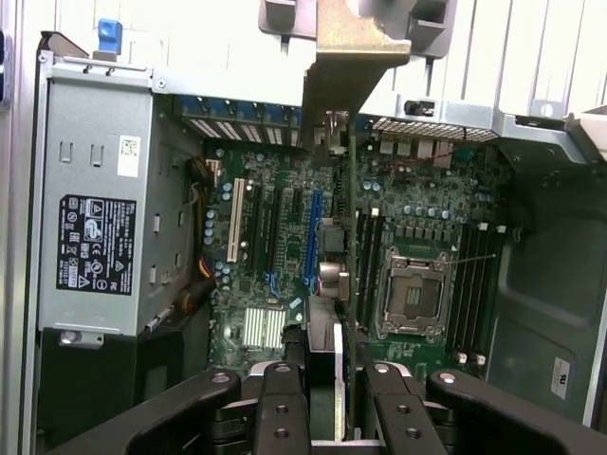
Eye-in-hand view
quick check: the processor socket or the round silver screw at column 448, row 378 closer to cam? The round silver screw
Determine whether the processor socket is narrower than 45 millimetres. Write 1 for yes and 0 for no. 0
